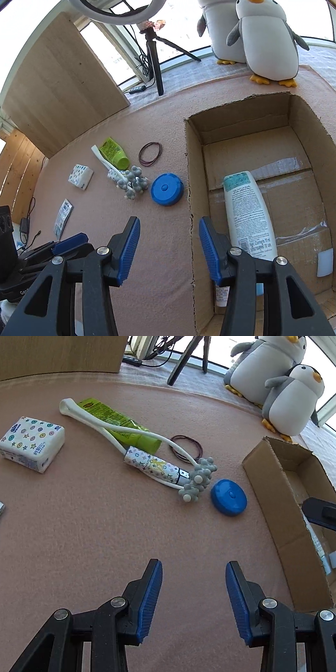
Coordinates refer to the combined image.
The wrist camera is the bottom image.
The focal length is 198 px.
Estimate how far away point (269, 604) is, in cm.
7.3
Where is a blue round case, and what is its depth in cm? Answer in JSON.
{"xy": [228, 501], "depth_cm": 23.8}
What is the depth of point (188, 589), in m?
0.182
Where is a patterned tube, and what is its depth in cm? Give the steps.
Location: (154, 465)
Endpoints: (152, 478), (161, 459)
Size in pixels = sqrt((161 - 152)^2 + (478 - 459)^2) = 21 px
Physical size ≈ 2.5 cm
Distance = focal length * physical size / size in pixels = 198 * 2.5 / 21 = 23.6 cm
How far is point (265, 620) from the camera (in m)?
0.069
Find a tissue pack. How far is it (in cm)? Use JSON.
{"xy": [31, 442], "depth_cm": 14.4}
